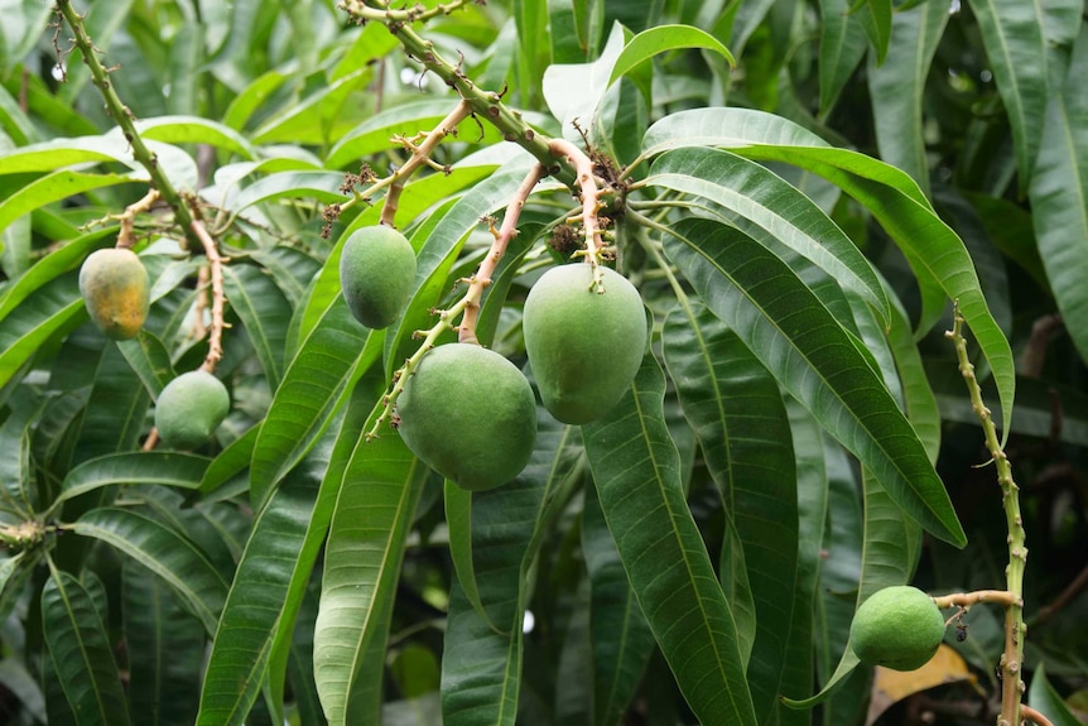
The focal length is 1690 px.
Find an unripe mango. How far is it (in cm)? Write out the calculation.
Position in the image: (583, 340)
Endpoints: (581, 423), (583, 263)
Apparent size = sqrt((583 - 581)^2 + (423 - 263)^2) = 160 px
Physical size: about 7.3 cm
Distance from the camera = focal length * physical size / apparent size = 1690 * 7.3 / 160 = 77.1 cm
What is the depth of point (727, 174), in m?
0.898
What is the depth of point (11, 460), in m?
1.164
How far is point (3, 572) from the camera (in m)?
1.099
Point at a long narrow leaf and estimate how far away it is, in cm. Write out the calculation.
Position in the image: (813, 361)
Endpoints: (689, 222), (964, 541)
Apparent size = sqrt((964 - 689)^2 + (541 - 222)^2) = 421 px
Physical size: about 21.8 cm
Distance from the camera = focal length * physical size / apparent size = 1690 * 21.8 / 421 = 87.5 cm
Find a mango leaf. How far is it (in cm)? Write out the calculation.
Position in the image: (877, 197)
Endpoints: (680, 111), (1011, 349)
Apparent size = sqrt((1011 - 680)^2 + (349 - 111)^2) = 408 px
Physical size: about 22.0 cm
Distance from the camera = focal length * physical size / apparent size = 1690 * 22.0 / 408 = 91.1 cm
